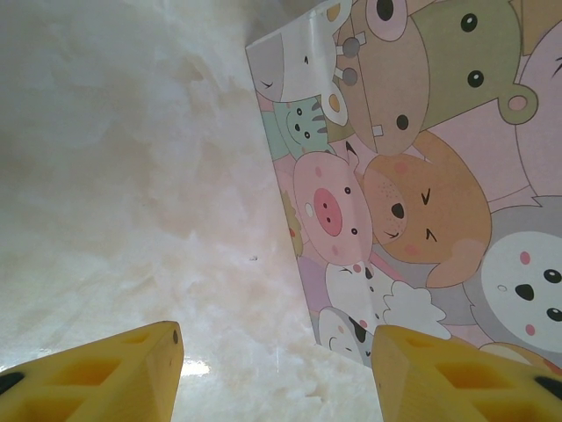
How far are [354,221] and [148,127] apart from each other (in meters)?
0.114

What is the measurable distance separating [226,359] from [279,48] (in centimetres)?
17.6

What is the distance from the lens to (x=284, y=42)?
0.173 metres

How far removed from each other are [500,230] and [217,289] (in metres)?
0.141

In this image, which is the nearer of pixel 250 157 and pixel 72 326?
pixel 72 326

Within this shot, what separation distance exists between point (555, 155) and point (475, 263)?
0.051m

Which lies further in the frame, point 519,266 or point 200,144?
point 200,144

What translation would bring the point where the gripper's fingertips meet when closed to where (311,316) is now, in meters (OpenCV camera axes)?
(0.025, 0.040, 0.157)

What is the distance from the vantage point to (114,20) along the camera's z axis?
0.151m

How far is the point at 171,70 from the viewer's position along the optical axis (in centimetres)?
16.9

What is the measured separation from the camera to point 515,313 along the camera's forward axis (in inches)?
5.32

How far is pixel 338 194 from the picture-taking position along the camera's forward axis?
0.186 m

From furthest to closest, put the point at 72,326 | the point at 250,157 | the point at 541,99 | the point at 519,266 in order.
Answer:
the point at 250,157
the point at 72,326
the point at 519,266
the point at 541,99

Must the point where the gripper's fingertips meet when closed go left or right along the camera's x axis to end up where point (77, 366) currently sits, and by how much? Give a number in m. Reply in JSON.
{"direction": "left", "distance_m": 0.041}

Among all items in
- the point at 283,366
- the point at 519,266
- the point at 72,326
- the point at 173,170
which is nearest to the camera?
the point at 519,266

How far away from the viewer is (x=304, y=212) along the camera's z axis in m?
0.213

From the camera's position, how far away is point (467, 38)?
113 millimetres

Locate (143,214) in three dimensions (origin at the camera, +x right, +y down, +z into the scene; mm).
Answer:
(-64, 1, 167)

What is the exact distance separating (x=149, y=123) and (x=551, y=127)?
0.517ft

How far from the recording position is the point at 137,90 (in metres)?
0.160

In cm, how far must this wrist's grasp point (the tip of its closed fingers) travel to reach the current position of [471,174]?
9.3

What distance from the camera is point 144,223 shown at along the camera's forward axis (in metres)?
0.167

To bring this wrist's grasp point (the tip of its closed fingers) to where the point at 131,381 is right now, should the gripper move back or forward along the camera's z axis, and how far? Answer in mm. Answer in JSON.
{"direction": "back", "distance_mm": 30}

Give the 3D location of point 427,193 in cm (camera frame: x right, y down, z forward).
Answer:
(6.4, -0.8, 14.4)

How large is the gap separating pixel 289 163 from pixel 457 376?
15.3 centimetres

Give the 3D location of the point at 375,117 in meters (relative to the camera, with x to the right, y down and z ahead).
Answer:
(0.044, -0.042, 0.150)
